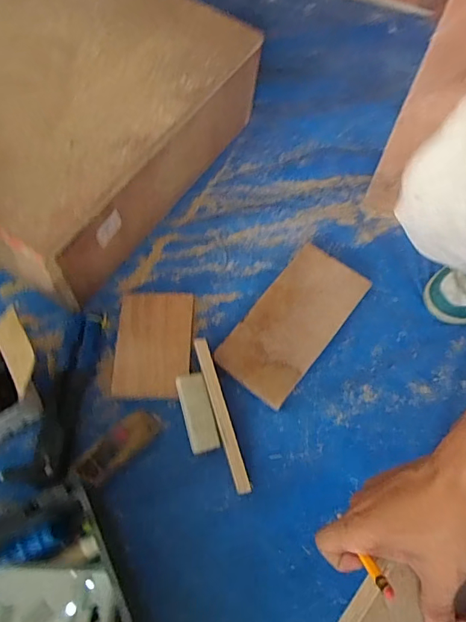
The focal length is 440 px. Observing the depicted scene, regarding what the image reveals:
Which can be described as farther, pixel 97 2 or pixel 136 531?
pixel 97 2

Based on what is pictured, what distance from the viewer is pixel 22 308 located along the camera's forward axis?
694 mm

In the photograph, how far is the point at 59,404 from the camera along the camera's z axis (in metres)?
0.623

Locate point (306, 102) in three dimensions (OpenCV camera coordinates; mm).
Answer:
(155, -441, 927)

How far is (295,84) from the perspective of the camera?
95.2cm

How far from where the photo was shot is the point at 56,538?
0.495 meters

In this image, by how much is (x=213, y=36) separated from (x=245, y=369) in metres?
0.551

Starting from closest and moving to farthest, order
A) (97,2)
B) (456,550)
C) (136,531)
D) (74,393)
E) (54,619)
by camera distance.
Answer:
(456,550) < (54,619) < (136,531) < (74,393) < (97,2)

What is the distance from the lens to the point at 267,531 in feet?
1.886

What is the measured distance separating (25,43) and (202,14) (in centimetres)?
29.4

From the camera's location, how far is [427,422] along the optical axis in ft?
2.059

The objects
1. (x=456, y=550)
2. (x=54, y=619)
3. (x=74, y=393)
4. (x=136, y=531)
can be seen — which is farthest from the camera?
(x=74, y=393)

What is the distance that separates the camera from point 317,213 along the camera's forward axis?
2.605 ft

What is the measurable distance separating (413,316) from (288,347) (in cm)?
21.5

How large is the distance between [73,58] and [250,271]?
0.433m

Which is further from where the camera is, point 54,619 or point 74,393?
point 74,393

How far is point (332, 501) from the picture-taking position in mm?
584

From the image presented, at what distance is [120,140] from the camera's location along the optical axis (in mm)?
617

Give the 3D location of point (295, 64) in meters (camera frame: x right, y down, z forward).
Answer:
(0.140, -0.554, 0.986)

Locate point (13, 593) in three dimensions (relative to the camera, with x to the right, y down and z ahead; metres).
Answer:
(-0.236, 0.304, 0.471)

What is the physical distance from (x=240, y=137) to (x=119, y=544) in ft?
2.429

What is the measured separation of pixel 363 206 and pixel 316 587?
2.018ft

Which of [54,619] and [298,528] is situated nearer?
[54,619]
